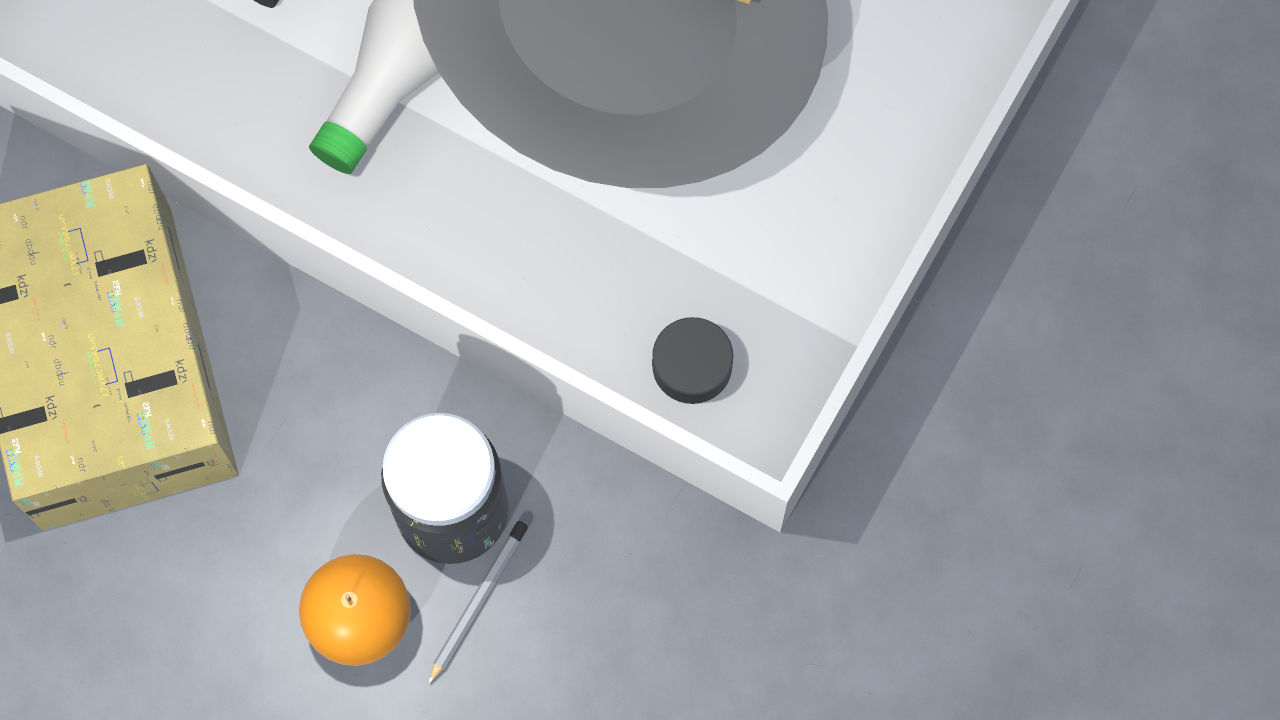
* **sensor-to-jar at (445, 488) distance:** 135 centimetres
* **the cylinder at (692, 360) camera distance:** 145 centimetres
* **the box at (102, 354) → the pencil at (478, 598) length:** 25 centimetres
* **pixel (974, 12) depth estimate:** 154 centimetres
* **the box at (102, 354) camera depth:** 140 centimetres
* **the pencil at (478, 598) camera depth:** 143 centimetres
